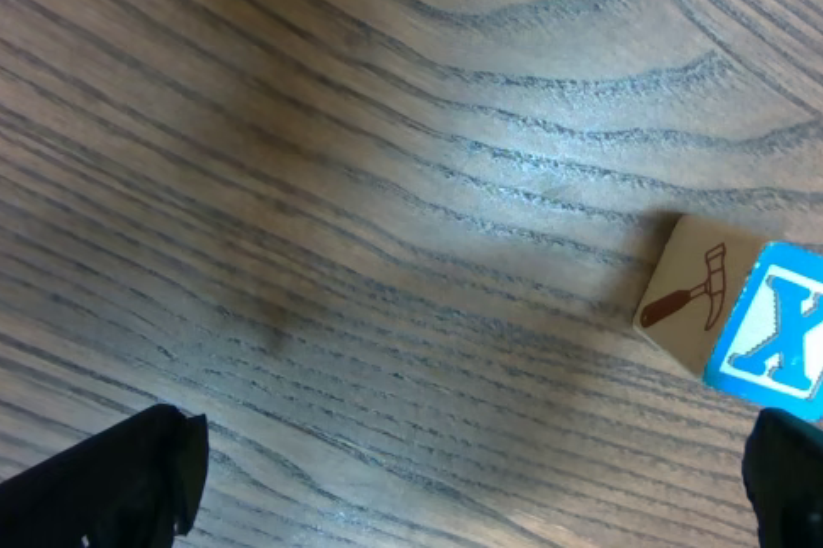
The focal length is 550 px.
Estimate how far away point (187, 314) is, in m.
0.122
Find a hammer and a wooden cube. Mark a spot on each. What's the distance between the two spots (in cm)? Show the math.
Hammer: at (666, 307), depth ≈ 12.4 cm
Wooden cube: at (761, 313), depth ≈ 10.5 cm
Gap in the image plane ≈ 1.1 cm
Depth gap = 12.4 - 10.5 = 1.9 cm
Distance = √(gap in the image plane² + depth gap²) = √(1.1² + 1.9²) = 2.2 cm
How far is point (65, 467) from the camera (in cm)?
7.3
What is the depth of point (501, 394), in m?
0.136
